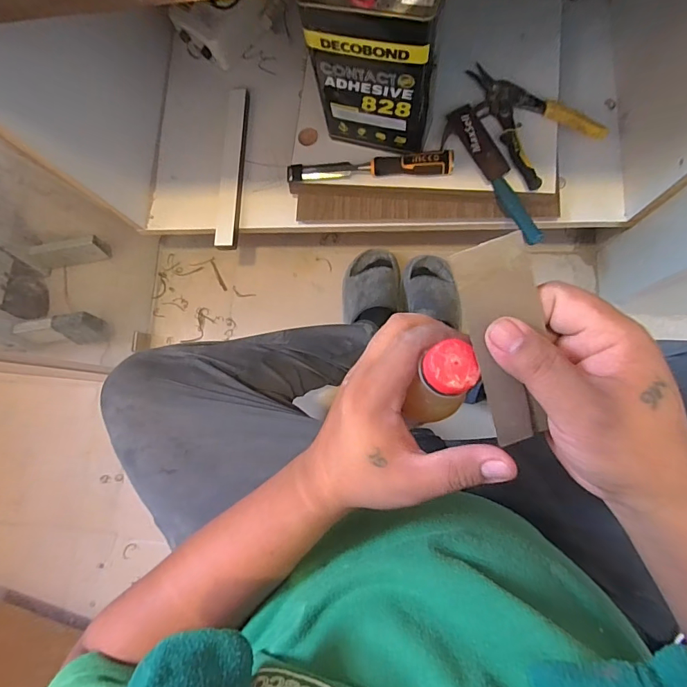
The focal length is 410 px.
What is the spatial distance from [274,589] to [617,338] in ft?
0.936

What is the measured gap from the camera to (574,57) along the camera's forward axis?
2.347 ft

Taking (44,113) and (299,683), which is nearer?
(299,683)

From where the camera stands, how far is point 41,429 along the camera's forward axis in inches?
36.19

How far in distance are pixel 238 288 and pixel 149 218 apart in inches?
8.50

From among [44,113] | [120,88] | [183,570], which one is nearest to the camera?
[183,570]

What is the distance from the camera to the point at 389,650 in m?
0.237

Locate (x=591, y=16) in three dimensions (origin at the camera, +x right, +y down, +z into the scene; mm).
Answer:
(449, -594, 728)

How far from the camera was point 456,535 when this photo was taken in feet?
0.970

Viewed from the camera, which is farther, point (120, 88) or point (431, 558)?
point (120, 88)

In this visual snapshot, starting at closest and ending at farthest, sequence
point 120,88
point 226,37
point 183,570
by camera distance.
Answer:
point 183,570 < point 120,88 < point 226,37

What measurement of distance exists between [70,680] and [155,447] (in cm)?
21.6

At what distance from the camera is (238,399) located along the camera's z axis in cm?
48.6

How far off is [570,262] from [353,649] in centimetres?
80.5

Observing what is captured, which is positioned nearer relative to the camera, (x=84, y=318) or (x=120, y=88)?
(x=120, y=88)

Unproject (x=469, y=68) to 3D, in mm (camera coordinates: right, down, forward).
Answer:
(215, -470, 688)

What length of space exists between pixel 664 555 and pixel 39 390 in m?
1.099

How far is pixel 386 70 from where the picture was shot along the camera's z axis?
526mm

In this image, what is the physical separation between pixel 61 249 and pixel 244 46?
622mm

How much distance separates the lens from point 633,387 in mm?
189

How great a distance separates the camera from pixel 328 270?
869mm

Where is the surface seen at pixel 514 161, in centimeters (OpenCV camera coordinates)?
(27.3, -29.1, 64.4)

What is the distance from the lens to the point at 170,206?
77.6cm
